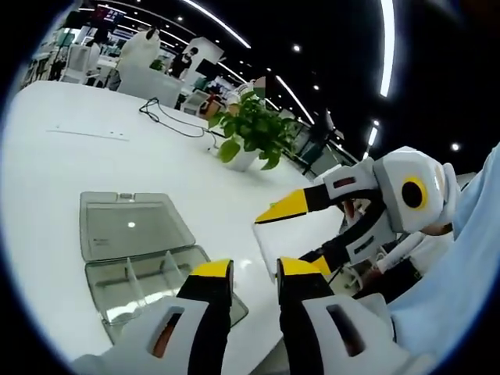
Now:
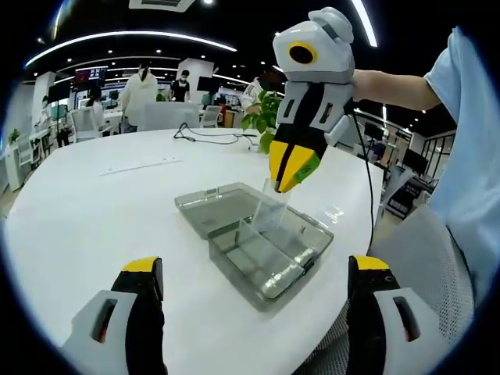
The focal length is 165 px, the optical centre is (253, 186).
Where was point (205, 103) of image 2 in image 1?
[197, 86]
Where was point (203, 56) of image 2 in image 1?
[217, 41]
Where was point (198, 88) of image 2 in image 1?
[197, 69]
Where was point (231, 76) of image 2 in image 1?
[234, 70]
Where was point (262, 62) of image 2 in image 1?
[269, 69]
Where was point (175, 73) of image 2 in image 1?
[185, 46]
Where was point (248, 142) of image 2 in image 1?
[211, 142]
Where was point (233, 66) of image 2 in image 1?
[241, 61]
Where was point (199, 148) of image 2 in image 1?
[156, 132]
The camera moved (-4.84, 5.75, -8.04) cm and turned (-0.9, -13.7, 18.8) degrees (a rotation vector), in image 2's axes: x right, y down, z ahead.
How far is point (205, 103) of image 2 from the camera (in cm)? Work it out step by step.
Match in image 1: (197, 86)
Lens distortion: too large to triangulate
Estimated depth ≈ 342.3 cm
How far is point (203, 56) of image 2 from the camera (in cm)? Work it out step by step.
Match in image 1: (217, 41)
Lens distortion: too large to triangulate
Estimated depth ≈ 407.6 cm
